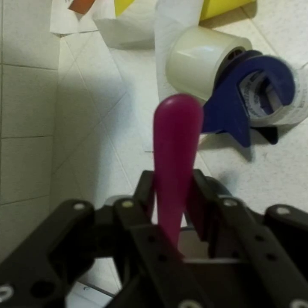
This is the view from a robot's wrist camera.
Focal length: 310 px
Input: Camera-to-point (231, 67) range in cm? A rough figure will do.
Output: 25
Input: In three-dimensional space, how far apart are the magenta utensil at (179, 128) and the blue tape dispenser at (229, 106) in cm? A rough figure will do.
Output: 12
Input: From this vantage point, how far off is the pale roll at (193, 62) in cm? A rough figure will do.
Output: 27
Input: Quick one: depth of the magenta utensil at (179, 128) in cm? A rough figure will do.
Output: 14
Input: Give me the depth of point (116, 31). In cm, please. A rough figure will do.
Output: 33
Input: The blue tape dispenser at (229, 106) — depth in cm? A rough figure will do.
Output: 25
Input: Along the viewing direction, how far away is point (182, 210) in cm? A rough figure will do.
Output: 17
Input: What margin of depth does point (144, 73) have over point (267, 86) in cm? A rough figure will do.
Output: 9
